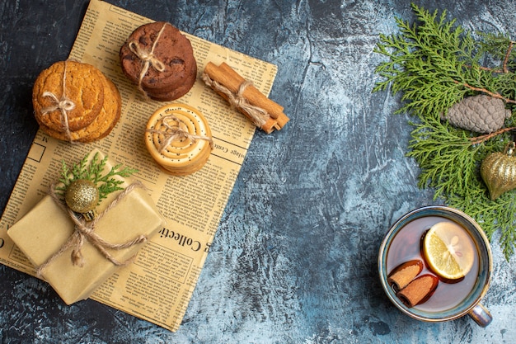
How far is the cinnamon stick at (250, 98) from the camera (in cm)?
69.7
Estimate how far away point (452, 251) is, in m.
0.66
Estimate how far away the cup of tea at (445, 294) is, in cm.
65.9
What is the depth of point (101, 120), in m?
0.68
